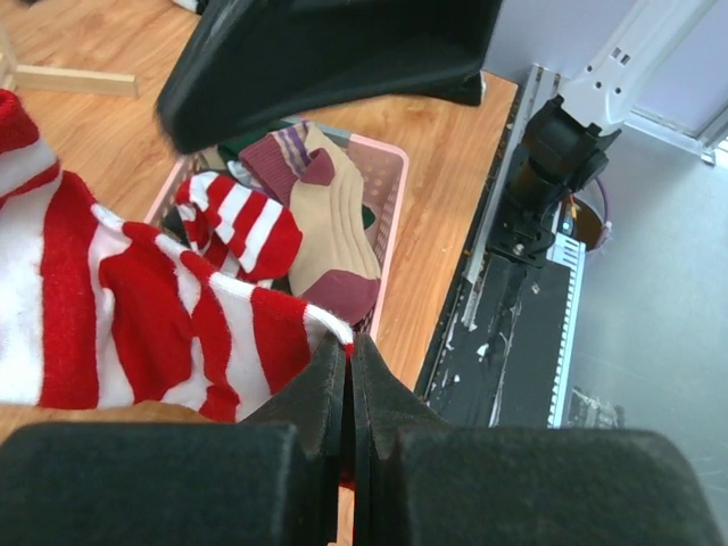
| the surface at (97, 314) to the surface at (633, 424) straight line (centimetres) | 51.0 |
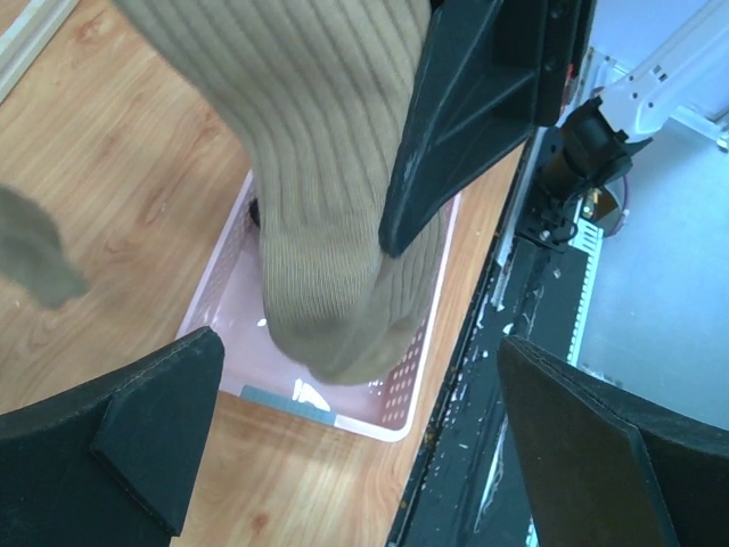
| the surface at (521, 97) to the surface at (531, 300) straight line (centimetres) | 45.5 |
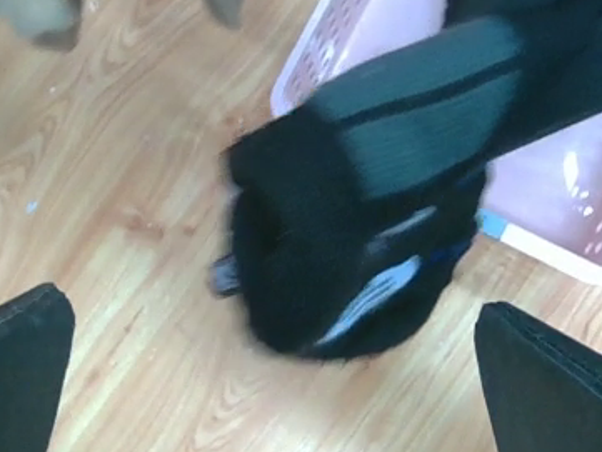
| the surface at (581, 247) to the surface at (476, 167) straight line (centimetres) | 33.0 |
